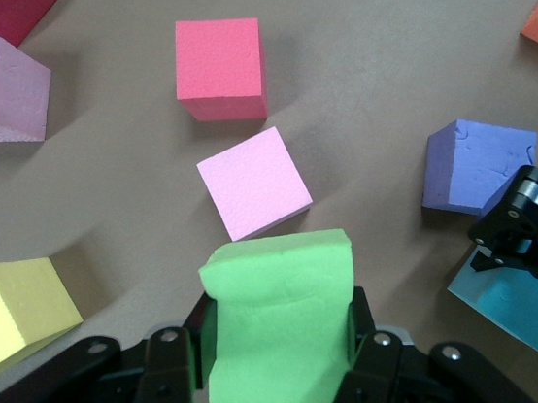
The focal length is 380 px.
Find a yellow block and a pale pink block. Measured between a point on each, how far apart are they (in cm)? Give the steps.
Yellow block: at (35, 308), depth ≈ 26.0 cm
Pale pink block: at (254, 184), depth ≈ 25.6 cm
Gap in the image plane ≈ 17.6 cm
Depth gap = 26.0 − 25.6 = 0.4 cm
Straight-line distance = √(gap in the image plane² + depth gap²) = √(17.6² + 0.4²) = 17.6 cm
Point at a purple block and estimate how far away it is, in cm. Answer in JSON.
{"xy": [473, 157], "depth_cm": 26.5}
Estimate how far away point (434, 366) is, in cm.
10.5
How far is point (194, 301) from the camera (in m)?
0.303
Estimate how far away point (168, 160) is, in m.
0.318
